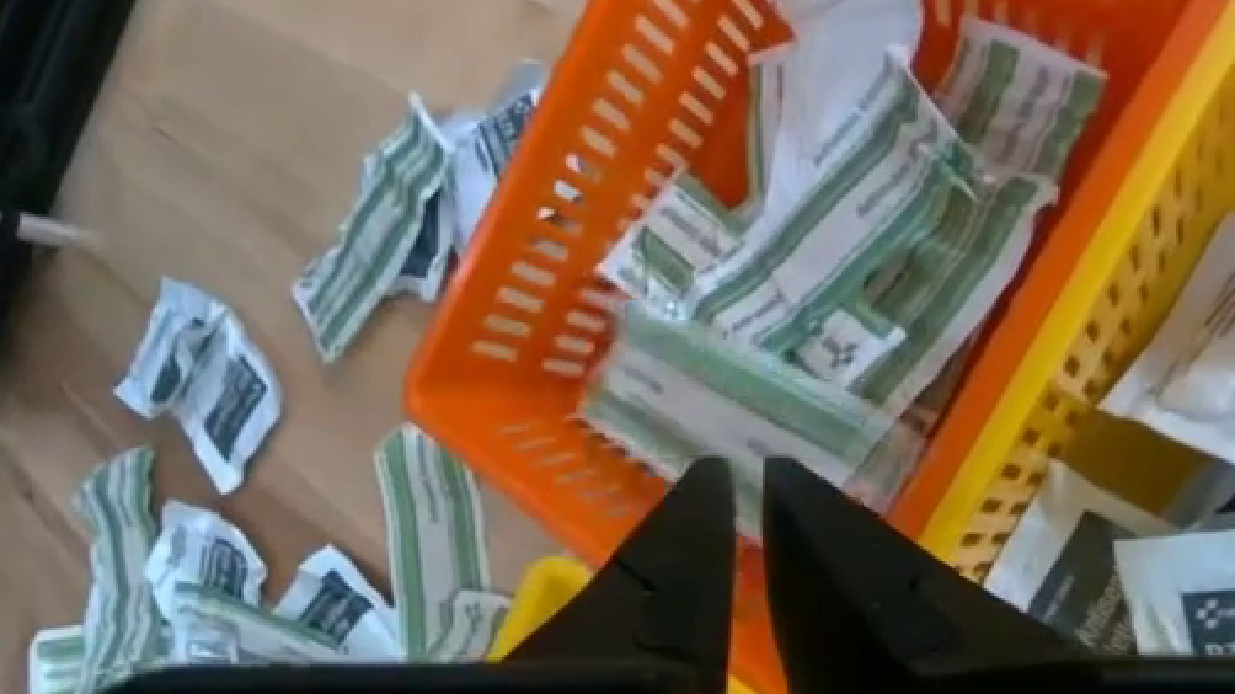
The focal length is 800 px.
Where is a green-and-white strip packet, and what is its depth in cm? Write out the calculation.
Location: (1022, 92)
Endpoints: (948, 74), (1081, 131)
Span in pixels = √((1081 - 948)² + (131 - 74)²) = 145 px
Actual span ≈ 3.1 cm
Depth = focal length × actual span / span in pixels = 800 × 3.1 / 145 = 17.1 cm
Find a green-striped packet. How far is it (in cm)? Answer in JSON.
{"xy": [431, 495], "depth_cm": 24.6}
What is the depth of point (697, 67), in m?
0.199
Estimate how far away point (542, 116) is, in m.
0.177
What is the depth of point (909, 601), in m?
0.066
